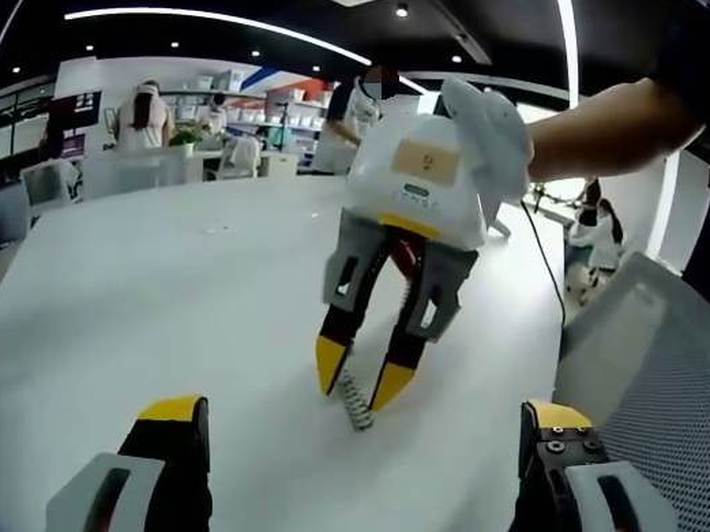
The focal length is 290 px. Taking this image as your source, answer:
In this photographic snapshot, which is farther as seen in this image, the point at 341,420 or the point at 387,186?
the point at 341,420

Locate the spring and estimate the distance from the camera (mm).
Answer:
(353, 403), 200 mm

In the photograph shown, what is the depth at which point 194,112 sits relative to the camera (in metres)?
3.711

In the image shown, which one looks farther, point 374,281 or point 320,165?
point 320,165

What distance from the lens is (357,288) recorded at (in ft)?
0.595

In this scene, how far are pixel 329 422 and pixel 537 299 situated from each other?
0.407m

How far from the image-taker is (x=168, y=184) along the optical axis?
0.917m

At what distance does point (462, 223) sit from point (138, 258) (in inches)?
18.02

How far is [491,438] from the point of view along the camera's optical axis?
17.4 cm

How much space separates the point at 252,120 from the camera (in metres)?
4.383

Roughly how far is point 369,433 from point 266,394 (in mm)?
82

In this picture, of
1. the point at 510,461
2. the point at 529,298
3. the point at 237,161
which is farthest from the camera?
the point at 237,161

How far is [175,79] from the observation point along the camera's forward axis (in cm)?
327.8

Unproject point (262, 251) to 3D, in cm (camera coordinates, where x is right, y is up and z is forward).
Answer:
(-14.9, 2.3, 44.6)

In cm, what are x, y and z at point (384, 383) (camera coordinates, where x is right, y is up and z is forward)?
(1.9, -7.9, 18.1)

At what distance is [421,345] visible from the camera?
176 millimetres

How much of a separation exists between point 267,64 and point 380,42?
203.4 centimetres

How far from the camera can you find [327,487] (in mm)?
135
